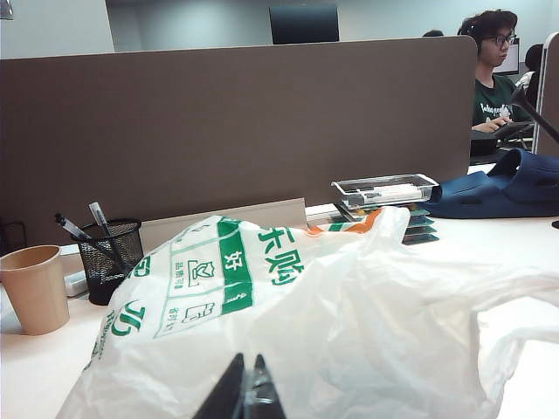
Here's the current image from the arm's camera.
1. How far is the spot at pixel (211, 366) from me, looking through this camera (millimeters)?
approx. 224 millimeters
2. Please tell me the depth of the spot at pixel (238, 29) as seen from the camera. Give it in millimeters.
approx. 4811 millimeters
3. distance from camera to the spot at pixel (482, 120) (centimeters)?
approx. 213.1 centimeters
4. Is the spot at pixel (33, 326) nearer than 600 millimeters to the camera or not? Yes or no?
yes
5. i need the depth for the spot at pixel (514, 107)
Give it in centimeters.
approx. 206.9 centimeters
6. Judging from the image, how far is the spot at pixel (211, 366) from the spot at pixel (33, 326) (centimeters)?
approx. 37.2 centimeters
